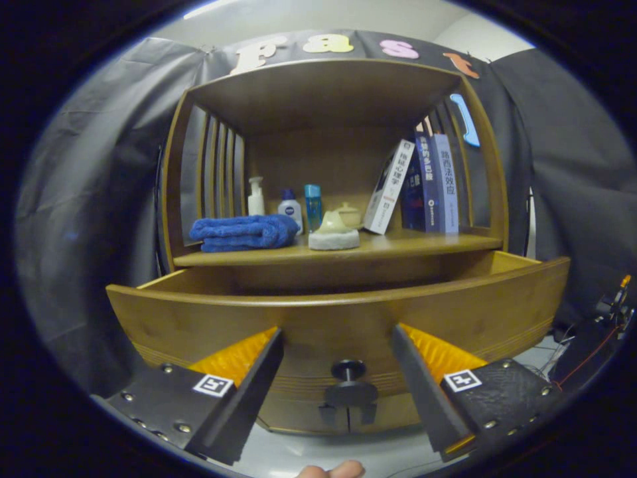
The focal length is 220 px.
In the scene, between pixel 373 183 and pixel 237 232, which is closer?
pixel 237 232

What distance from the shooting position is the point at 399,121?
0.516 m

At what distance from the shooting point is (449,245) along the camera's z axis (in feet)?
0.852

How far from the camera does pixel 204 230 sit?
1.096 ft

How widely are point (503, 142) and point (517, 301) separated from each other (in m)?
0.902

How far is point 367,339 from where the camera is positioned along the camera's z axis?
0.451ft

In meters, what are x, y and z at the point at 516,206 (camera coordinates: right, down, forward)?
(0.834, -0.174, 0.628)

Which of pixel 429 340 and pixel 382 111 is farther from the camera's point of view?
pixel 382 111

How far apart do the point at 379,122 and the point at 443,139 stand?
0.788ft

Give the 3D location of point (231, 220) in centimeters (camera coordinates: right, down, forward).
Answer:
(-14.7, -3.7, 34.4)

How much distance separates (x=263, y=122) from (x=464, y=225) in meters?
0.577

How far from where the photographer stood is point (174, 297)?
151 millimetres

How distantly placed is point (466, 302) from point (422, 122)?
0.578 meters

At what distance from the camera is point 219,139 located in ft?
1.463

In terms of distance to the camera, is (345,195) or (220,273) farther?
(345,195)

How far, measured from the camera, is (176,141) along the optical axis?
0.284 meters

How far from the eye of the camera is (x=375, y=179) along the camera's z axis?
594 millimetres

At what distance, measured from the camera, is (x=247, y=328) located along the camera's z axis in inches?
5.68

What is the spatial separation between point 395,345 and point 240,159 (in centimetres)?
64.6

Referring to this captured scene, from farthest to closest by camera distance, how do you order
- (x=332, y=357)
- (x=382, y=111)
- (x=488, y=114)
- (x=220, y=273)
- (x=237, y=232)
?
(x=488, y=114), (x=382, y=111), (x=220, y=273), (x=237, y=232), (x=332, y=357)

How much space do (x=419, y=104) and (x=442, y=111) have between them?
0.073 m

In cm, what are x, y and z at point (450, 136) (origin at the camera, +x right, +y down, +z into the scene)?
(27.4, -25.7, 35.1)

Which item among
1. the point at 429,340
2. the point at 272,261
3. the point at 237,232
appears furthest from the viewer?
the point at 237,232
